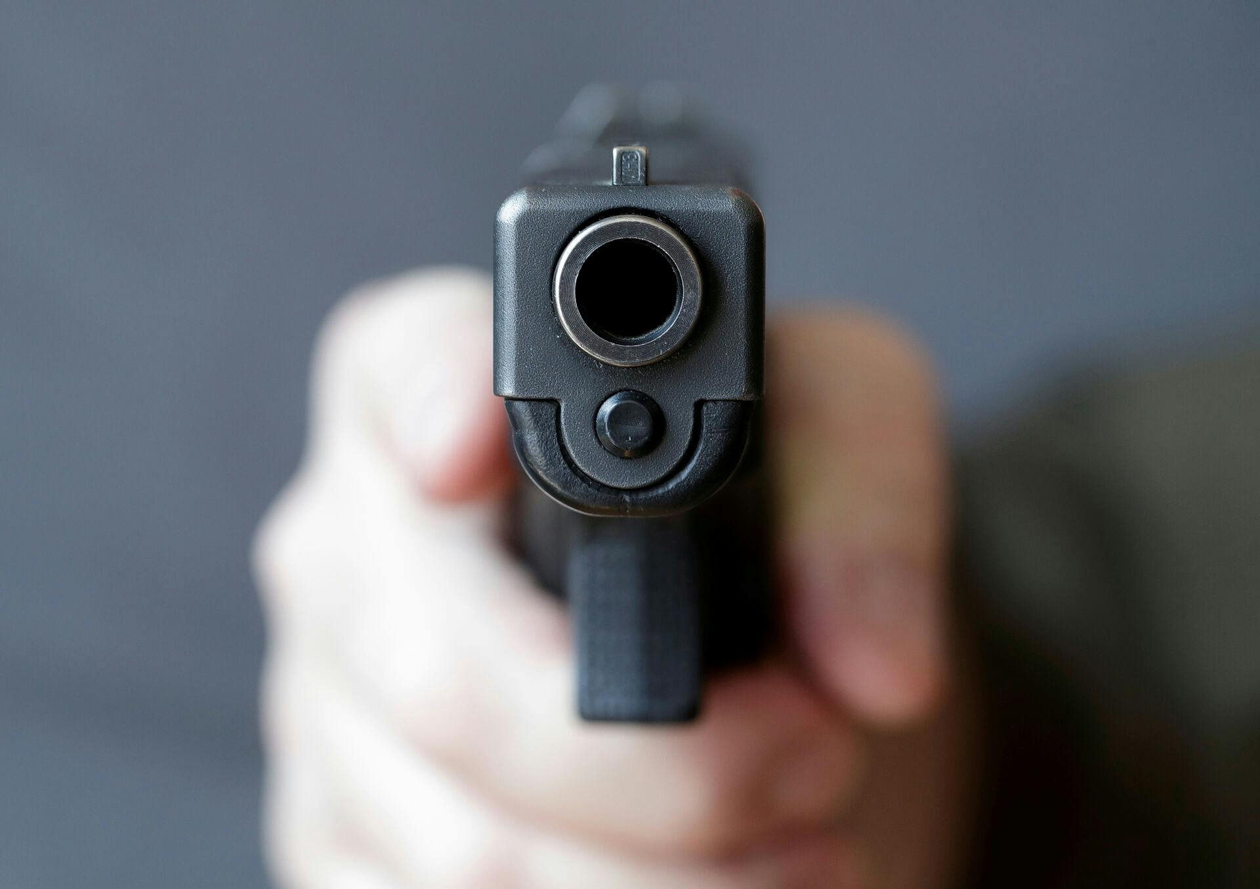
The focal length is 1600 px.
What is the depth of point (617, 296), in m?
0.179
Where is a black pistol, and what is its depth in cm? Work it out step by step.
Position in the image: (635, 395)
Endpoints: (615, 93), (661, 718)
Apparent size = √((661 - 615)² + (718 - 93)²) = 627 px
Real size ≈ 7.0 cm
Distance from the camera = focal length × real size / apparent size = 1600 × 7.0 / 627 = 17.9 cm
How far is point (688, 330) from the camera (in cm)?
17.5
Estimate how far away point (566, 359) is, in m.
0.176
